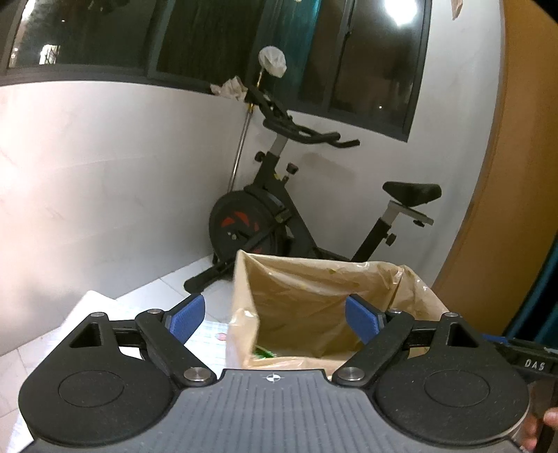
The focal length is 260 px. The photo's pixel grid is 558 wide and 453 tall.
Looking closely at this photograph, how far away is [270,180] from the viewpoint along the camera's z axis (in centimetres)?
117.2

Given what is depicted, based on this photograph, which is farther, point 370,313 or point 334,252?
point 334,252

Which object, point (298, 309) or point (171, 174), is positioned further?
point (171, 174)

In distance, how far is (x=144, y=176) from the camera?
1.003 metres

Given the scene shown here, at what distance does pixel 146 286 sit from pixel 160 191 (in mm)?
523

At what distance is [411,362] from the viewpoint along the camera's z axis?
0.194 ft

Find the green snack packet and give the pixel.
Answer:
(263, 353)

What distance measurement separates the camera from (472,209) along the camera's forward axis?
0.554 metres

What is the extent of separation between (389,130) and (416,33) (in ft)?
2.049

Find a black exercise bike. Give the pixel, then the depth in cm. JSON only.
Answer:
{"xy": [279, 216], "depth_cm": 117.1}

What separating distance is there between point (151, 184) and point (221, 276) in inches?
26.00

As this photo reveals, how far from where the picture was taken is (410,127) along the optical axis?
105.4 centimetres

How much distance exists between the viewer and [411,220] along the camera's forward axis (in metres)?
1.140

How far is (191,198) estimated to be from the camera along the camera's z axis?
1.312 metres

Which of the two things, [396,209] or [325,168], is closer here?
[396,209]

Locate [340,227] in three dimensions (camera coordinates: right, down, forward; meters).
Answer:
(0.332, -0.027, 1.343)

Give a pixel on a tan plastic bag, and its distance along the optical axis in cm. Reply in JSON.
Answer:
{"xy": [314, 296], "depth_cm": 39.0}

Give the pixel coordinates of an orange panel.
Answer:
(515, 174)

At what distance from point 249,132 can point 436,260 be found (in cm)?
125.1

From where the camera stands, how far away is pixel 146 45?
0.829 meters

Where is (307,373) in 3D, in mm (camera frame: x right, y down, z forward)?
(8, 37, 60)
